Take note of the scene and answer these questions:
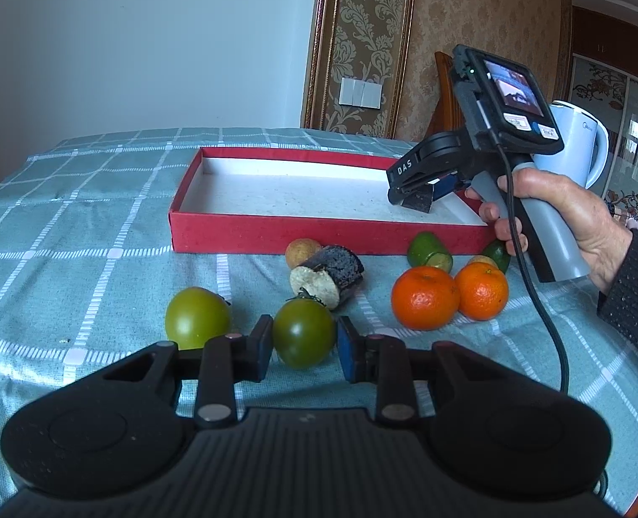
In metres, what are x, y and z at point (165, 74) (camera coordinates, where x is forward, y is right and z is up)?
(0.646, -0.402, 0.485)

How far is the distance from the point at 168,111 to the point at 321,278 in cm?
78.5

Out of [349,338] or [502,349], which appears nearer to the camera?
[349,338]

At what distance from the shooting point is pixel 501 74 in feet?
0.539

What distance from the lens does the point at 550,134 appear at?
164 millimetres

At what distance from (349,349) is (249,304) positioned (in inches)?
3.73

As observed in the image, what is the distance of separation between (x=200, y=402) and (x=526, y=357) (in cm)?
20.4

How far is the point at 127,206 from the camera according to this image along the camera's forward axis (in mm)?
267

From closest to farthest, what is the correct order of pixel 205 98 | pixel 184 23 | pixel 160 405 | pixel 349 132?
pixel 160 405
pixel 184 23
pixel 205 98
pixel 349 132

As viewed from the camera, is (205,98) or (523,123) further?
(205,98)

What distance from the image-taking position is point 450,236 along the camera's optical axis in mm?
257

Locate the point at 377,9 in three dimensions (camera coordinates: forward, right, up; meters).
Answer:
(0.761, 0.201, 0.798)

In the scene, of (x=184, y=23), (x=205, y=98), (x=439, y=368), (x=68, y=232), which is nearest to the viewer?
(x=439, y=368)

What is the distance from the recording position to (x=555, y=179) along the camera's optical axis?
158 mm

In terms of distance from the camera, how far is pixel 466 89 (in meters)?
0.171

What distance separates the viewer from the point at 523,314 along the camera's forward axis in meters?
0.212

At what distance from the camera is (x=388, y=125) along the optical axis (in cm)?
103.8

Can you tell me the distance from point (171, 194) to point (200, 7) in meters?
0.671

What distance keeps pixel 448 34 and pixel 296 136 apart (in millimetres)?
1040

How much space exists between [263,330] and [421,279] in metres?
0.105

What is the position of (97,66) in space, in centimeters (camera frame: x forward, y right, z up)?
(52.9, -55.8, 48.5)

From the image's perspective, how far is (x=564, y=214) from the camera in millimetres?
160

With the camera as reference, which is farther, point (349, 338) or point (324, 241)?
point (324, 241)
